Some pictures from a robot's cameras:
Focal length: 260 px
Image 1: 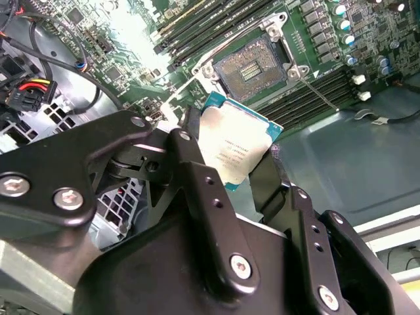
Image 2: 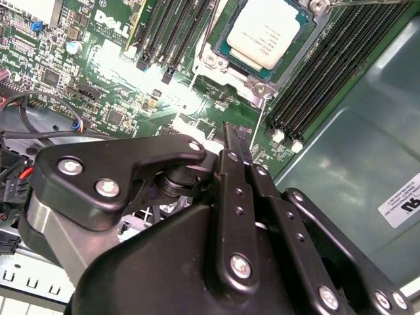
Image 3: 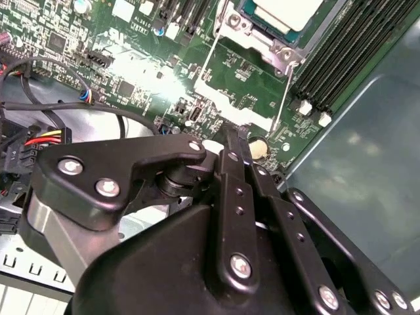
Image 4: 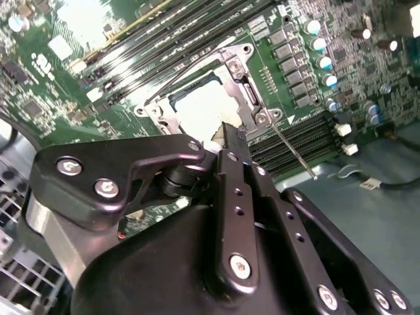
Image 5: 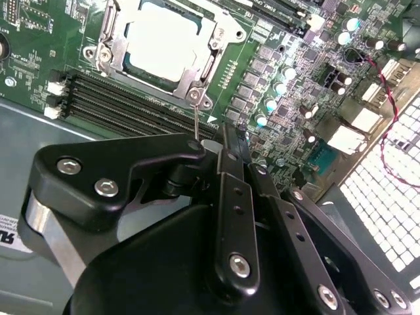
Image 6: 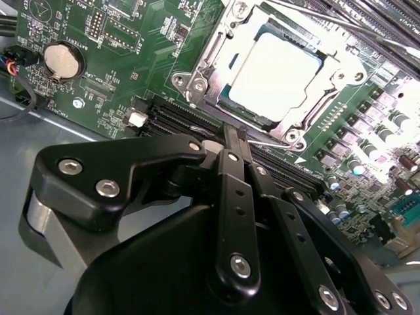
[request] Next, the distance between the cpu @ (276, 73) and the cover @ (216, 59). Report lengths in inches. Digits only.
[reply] 1.4
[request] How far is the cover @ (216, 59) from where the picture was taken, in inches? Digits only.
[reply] 5.8
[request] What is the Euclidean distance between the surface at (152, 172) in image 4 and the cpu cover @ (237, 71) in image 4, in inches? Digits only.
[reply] 4.7
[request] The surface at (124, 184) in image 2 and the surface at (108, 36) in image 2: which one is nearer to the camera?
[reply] surface at (124, 184) in image 2
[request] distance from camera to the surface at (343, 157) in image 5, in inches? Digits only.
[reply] 8.1
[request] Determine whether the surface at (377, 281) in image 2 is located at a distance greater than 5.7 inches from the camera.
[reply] No.
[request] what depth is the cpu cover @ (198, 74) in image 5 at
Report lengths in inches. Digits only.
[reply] 7.4
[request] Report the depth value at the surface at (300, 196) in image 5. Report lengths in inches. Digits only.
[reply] 4.7
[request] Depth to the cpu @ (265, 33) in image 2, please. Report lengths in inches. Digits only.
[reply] 7.4
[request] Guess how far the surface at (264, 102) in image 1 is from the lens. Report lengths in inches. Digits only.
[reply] 11.1
